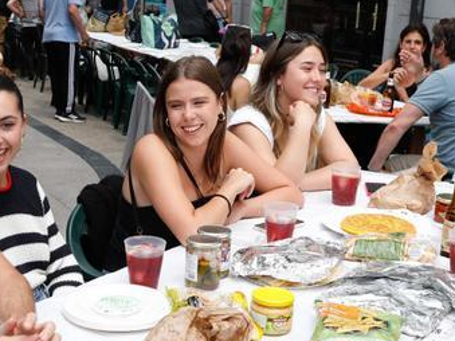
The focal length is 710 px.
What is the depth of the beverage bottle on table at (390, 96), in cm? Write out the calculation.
Opposite edges: (387, 76), (391, 112)
Actual span ≈ 31.7 cm
Span in pixels = √((391 − 387)² + (112 − 76)²) = 36 px
Depth = focal length × actual span ÷ span in pixels = 710 × 31.7 ÷ 36 = 625.2 cm
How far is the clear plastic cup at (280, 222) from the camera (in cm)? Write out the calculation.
Opposite edges: (280, 202), (280, 240)
Actual span ≈ 14.1 cm
Span in pixels = 240 − 202 = 38 px
Depth = focal length × actual span ÷ span in pixels = 710 × 14.1 ÷ 38 = 263.4 cm
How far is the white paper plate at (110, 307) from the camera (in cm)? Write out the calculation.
Opposite edges: (62, 309), (171, 309)
Actual span ≈ 30.4 cm
Span in pixels = 171 − 62 = 109 px
Depth = focal length × actual span ÷ span in pixels = 710 × 30.4 ÷ 109 = 198.0 cm
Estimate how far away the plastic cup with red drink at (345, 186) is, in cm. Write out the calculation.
Opposite edges: (345, 167), (345, 206)
Actual span ≈ 17.4 cm
Span in pixels = 206 − 167 = 39 px
Depth = focal length × actual span ÷ span in pixels = 710 × 17.4 ÷ 39 = 316.8 cm
